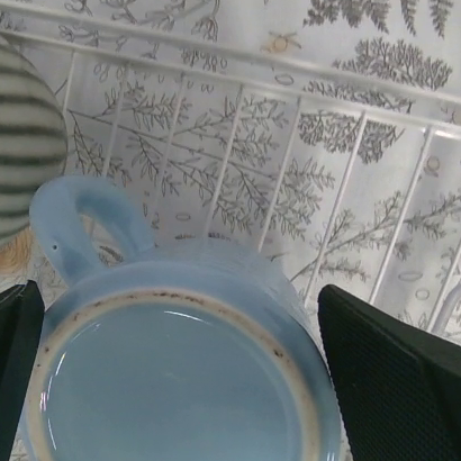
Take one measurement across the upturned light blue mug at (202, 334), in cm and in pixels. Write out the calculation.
Real size ≈ 7.8 cm
Edges: (39, 334), (309, 334)
Size in pixels = 309 - 39 = 270 px
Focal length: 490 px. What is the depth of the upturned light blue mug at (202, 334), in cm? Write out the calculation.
Depth = focal length · real size / size in pixels = 490 · 7.8 / 270 = 14.2 cm
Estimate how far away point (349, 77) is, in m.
0.238
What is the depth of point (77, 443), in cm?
14.5
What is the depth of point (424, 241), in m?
0.246
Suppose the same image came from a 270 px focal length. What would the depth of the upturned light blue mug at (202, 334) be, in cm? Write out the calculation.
Depth = focal length · real size / size in pixels = 270 · 7.8 / 270 = 7.8 cm
